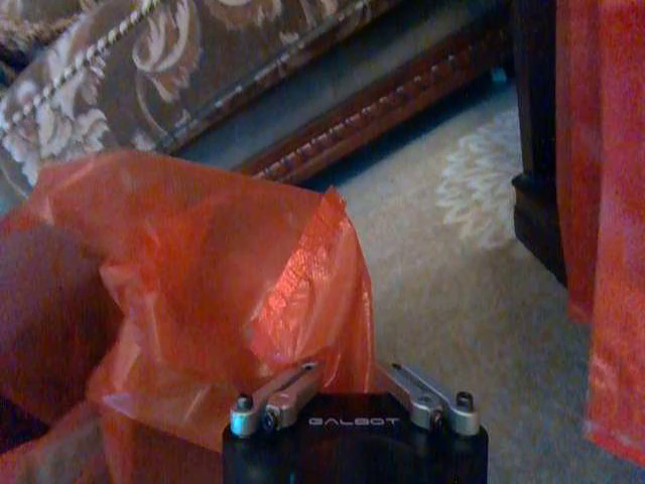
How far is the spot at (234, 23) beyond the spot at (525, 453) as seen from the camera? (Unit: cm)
about 26.1 cm
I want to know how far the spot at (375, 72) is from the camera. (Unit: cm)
about 70.7 cm
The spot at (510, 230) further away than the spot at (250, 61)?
no
